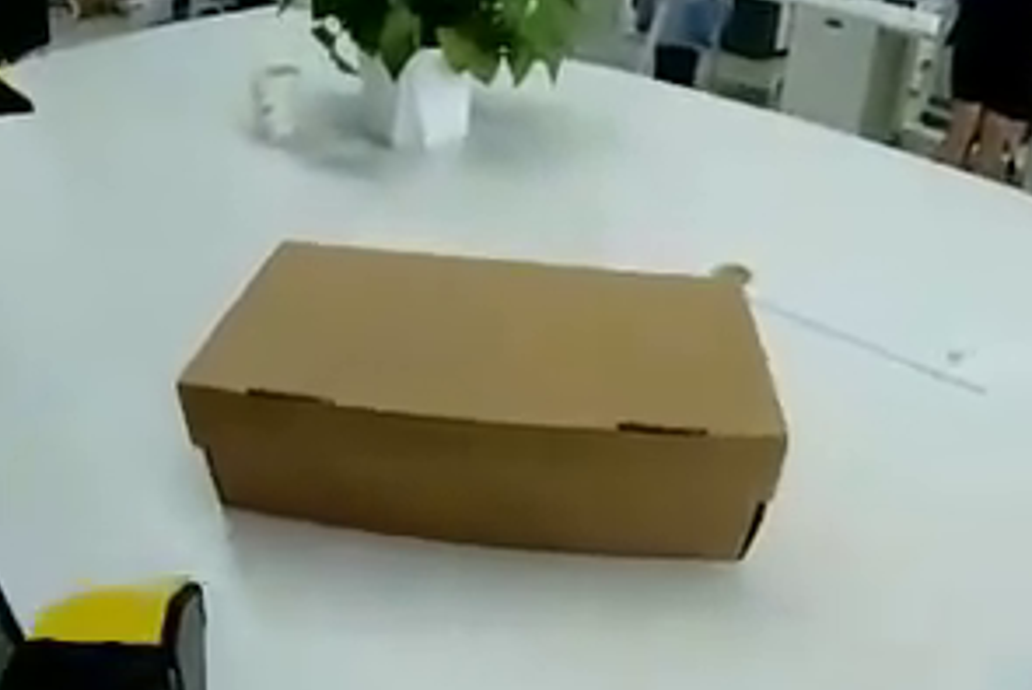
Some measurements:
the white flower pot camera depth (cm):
87.0
